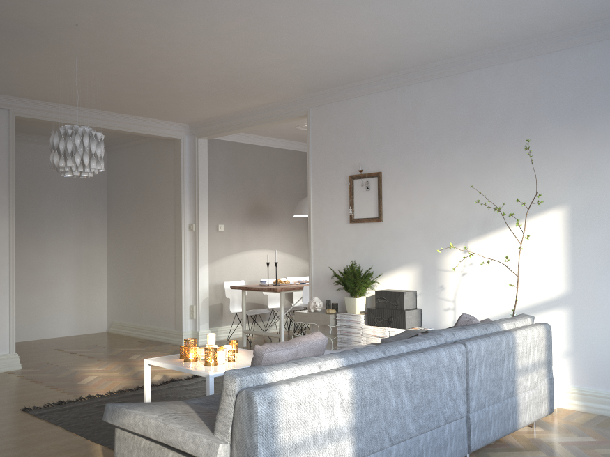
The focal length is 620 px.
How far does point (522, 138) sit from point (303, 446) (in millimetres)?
3321

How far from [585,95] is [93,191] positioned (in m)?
6.99

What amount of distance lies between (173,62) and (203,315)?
3641 mm

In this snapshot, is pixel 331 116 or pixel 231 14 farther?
pixel 331 116

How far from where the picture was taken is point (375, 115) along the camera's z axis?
585 cm

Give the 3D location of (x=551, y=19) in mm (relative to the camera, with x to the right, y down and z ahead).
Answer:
(1727, -1461, 4279)

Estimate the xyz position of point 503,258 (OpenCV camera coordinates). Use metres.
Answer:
(1.59, 0.24, 4.89)

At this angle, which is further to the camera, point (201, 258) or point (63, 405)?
point (201, 258)

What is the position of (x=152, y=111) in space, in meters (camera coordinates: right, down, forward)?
(-1.73, -1.34, 7.10)

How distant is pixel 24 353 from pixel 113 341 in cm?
115

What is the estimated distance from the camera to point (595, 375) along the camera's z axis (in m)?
4.37

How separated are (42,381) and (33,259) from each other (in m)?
3.15

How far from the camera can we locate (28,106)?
656cm

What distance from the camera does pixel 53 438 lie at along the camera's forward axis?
4048mm

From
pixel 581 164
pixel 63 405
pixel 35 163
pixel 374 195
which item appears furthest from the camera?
pixel 35 163

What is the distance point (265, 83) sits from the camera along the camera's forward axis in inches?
234

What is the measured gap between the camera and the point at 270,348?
265cm

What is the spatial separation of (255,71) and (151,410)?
3.53 meters

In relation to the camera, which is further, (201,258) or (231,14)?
(201,258)

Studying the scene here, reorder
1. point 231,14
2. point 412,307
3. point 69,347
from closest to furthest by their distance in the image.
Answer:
point 231,14, point 412,307, point 69,347

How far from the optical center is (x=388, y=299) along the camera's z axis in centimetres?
545

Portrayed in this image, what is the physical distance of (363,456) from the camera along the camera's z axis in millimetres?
2665

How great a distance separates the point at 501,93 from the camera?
493 centimetres
